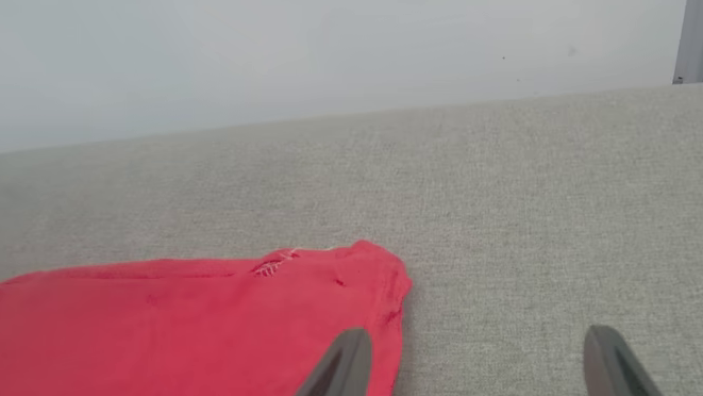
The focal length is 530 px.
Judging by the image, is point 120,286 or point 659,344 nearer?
point 659,344

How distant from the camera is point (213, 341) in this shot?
0.25 m

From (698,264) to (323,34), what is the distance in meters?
0.42

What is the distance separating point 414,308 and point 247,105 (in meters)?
0.42

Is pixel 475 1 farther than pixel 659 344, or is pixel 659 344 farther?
pixel 475 1

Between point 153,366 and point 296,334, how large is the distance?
6.5cm

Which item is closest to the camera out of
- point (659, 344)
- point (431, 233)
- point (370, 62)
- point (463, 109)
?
point (659, 344)

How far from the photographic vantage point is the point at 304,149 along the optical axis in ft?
1.24

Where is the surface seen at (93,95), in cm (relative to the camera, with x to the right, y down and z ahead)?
(-26.8, -10.6, 62.9)

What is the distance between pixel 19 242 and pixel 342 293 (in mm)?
242

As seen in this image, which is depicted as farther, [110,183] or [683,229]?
[110,183]

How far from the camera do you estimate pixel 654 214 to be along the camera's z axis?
245 millimetres

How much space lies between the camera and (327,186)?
331 millimetres

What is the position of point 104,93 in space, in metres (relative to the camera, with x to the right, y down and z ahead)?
(-0.255, -0.108, 0.625)

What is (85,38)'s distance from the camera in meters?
0.59

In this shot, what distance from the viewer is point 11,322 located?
0.957 ft

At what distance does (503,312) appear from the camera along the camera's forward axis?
0.729ft

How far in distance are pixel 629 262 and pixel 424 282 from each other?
3.89 inches

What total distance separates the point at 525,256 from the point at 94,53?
1.699 ft

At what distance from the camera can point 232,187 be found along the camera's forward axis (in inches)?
14.08

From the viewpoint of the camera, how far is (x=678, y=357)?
7.22 inches

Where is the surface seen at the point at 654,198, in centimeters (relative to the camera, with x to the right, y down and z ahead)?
(16.1, -0.1, 25.4)

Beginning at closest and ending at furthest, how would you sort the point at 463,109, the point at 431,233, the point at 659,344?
1. the point at 659,344
2. the point at 431,233
3. the point at 463,109
